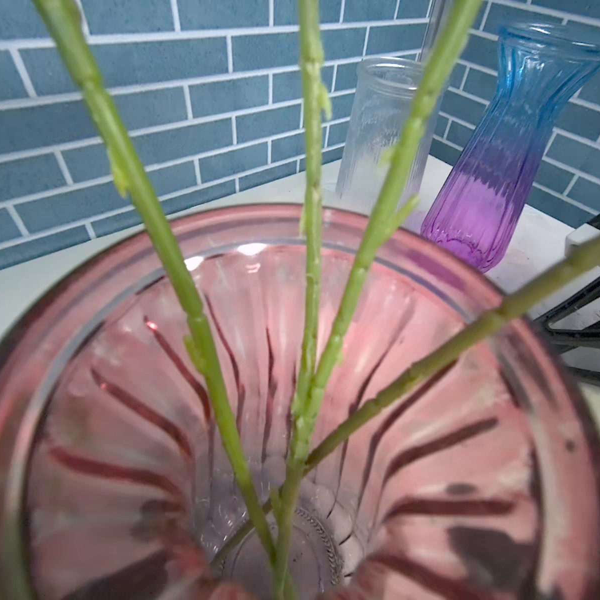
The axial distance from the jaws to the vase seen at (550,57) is 0.28m.
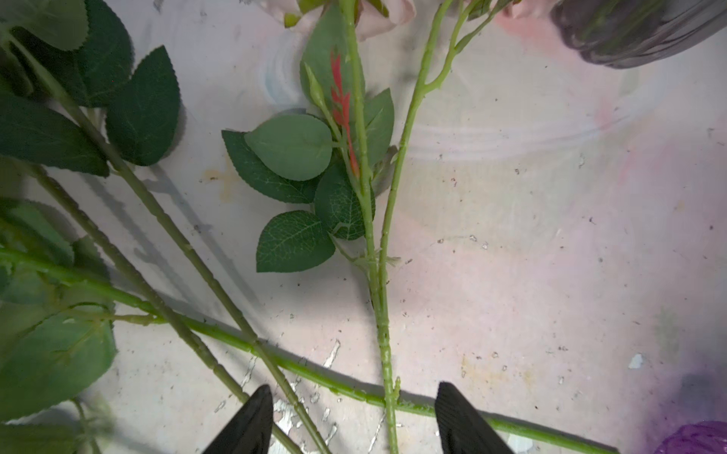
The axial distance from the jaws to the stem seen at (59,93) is 0.06m.
